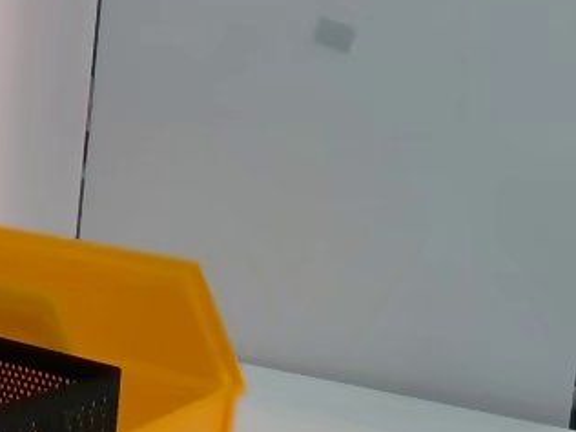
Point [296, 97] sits 841 mm from the camera.
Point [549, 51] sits 792 mm from the camera.
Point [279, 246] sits 856 mm from the camera.
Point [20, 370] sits 409 mm from the camera.
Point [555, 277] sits 809 mm from the camera.
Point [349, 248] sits 842 mm from the camera.
